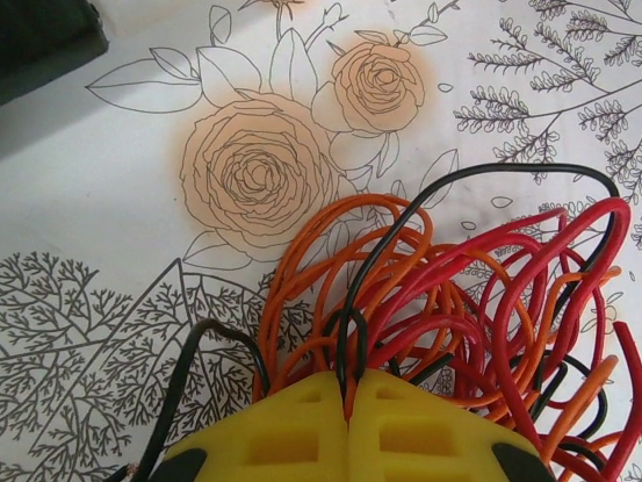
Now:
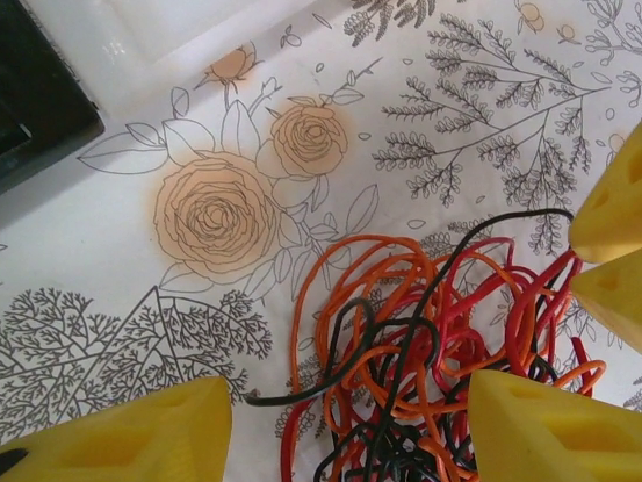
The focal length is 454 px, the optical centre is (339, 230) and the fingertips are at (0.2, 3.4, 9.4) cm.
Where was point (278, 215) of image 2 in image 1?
[335, 179]
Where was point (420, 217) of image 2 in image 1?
[507, 194]
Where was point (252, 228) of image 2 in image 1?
[303, 193]
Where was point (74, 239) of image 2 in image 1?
[78, 191]
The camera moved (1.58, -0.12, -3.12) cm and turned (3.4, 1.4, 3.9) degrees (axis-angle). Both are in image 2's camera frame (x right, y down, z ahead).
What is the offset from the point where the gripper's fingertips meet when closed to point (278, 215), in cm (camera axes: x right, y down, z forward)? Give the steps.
Match in image 1: (335, 179)
Lens distortion: small
Corrected for the turn = (335, 179) rotated by (-3.4, -1.4, -3.9) degrees = (321, 207)
Disparity in x = 321 − 278 = 43 px
Pixels from centre = 321 − 339 = -18 px
Depth = (focal length × move right − pixels from centre × move ahead) ÷ disparity = (454 × 1.58 − (-18) × (-3.12)) ÷ 43 = (717.32 − 56.16) ÷ 43 = 661.16 ÷ 43 = 15.4 cm
Right of the camera = (x − centre x) × depth ÷ focal length = (278 − 339) × 15.4 ÷ 454 = -2.1 cm
Down from the camera = (y − centre y) × depth ÷ focal length = (215 − 230) × 15.4 ÷ 454 = -0.5 cm
Offset = (right, down, depth) − fingertips = (-2.1, -0.5, 15.4) − (0.2, 3.4, 9.4) = (-2.3, -3.9, 6.0) cm
Is that point where the fingertips would close? no
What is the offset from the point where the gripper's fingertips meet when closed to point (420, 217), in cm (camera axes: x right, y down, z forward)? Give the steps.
Match in image 1: (507, 194)
Lens distortion: small
Corrected for the turn = (507, 194) rotated by (-3.4, -1.4, -3.9) degrees = (492, 210)
Disparity in x = 492 − 420 = 72 px
Pixels from centre = 492 − 339 = 153 px
Depth = (focal length × move right − pixels from centre × move ahead) ÷ disparity = (454 × 1.58 − 153 × (-3.12)) ÷ 72 = (717.32 − (-477.36)) ÷ 72 = 1194.68 ÷ 72 = 16.6 cm
Right of the camera = (x − centre x) × depth ÷ focal length = (420 − 339) × 16.6 ÷ 454 = 3.0 cm
Down from the camera = (y − centre y) × depth ÷ focal length = (217 − 230) × 16.6 ÷ 454 = -0.5 cm
Offset = (right, down, depth) − fingertips = (3.0, -0.5, 16.6) − (0.2, 3.4, 9.4) = (2.8, -3.9, 7.2) cm
Is that point where the fingertips would close? no
